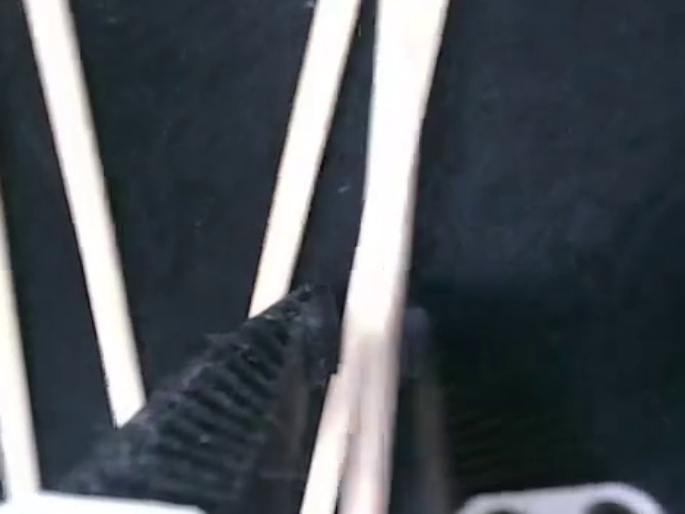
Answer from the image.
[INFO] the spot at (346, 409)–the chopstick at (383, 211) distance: 4.0 cm.
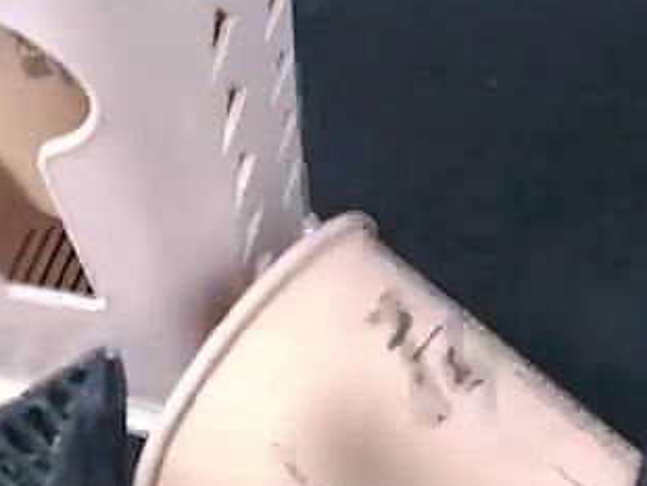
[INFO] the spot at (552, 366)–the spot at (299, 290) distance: 10.5 cm.
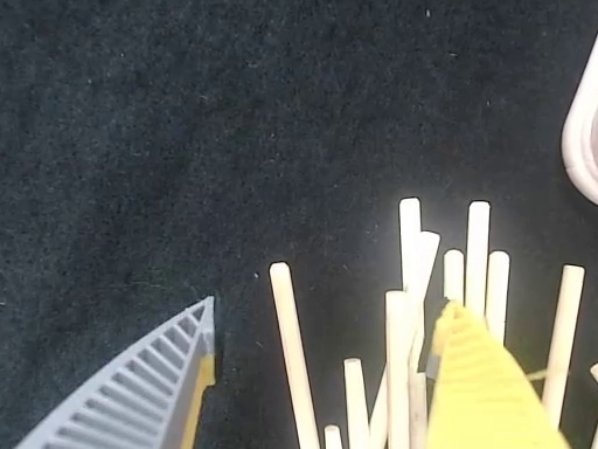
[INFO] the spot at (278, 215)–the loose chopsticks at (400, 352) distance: 5.2 cm.
